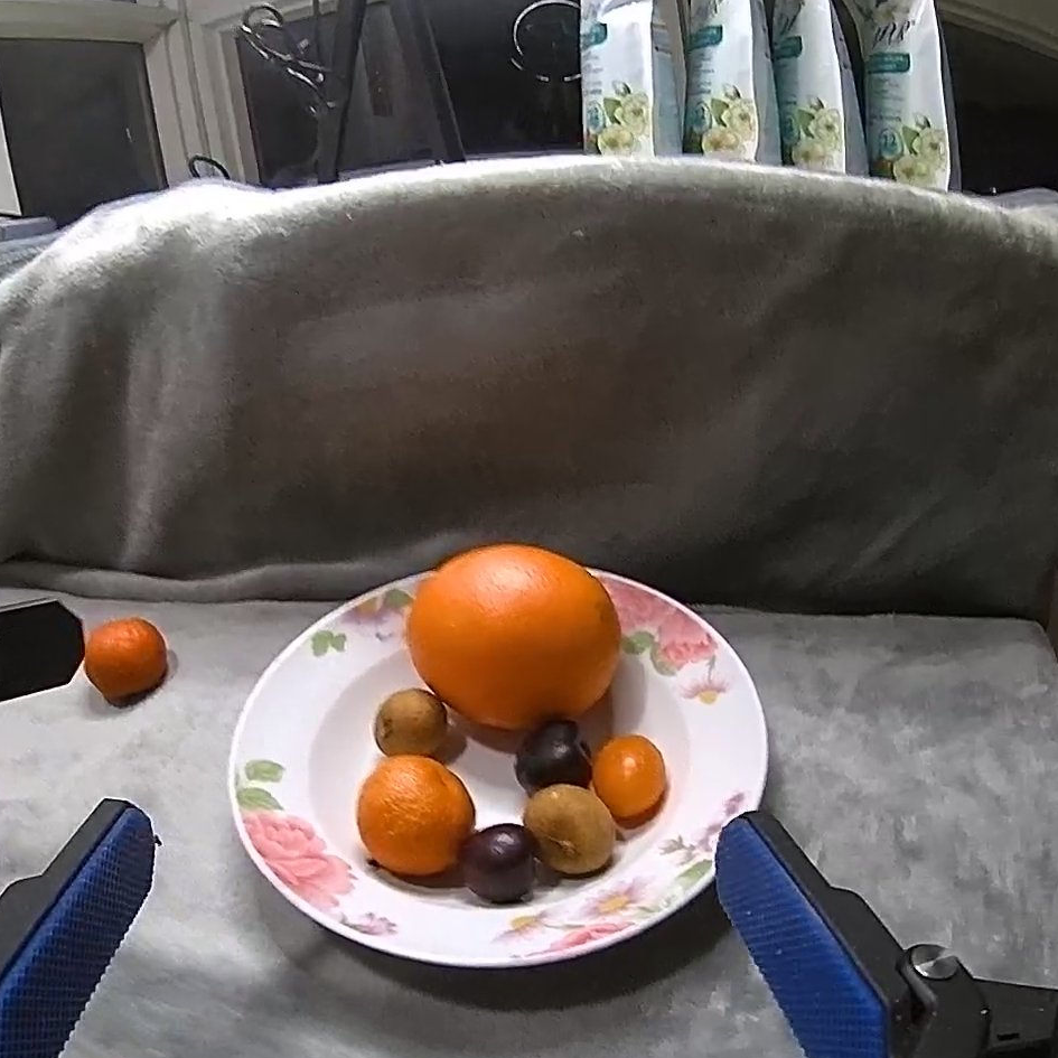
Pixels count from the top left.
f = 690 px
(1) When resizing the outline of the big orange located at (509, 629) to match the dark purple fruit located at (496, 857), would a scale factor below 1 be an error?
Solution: No.
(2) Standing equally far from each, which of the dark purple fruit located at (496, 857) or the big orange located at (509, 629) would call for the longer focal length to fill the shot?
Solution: The dark purple fruit.
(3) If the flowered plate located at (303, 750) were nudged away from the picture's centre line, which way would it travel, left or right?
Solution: Left.
